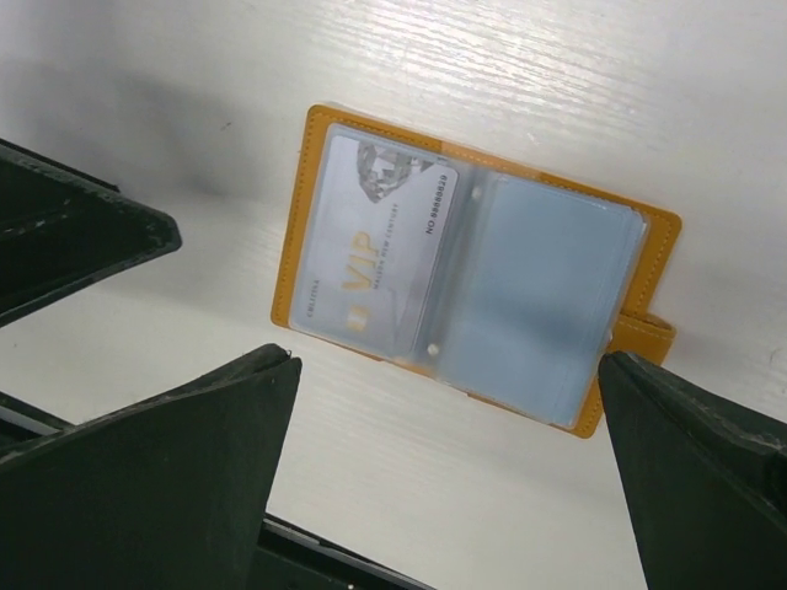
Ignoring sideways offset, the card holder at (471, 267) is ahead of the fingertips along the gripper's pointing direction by 70 mm.
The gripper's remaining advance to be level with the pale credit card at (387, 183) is 95 mm.
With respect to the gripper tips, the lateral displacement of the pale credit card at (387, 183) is 25 mm left.
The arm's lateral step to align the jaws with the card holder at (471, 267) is 9 mm right.
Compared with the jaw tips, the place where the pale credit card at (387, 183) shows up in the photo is higher.
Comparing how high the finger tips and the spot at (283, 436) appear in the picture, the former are higher.
